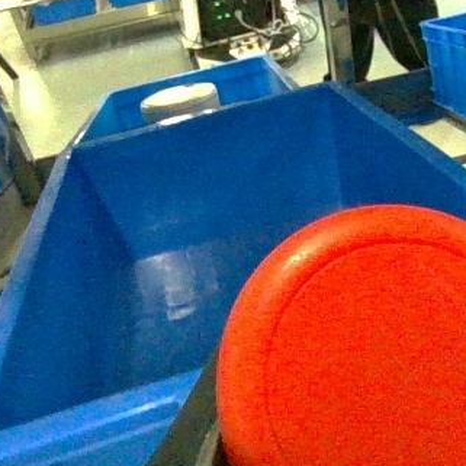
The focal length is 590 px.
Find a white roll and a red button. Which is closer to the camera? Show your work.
White roll: at (180, 97), depth: about 104.1 cm
Red button: at (401, 368), depth: about 6.2 cm
Compare the depths: 6.2 < 104.1
Answer: red button
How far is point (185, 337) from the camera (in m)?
0.617
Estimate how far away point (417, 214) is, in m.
0.066
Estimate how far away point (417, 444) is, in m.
0.061
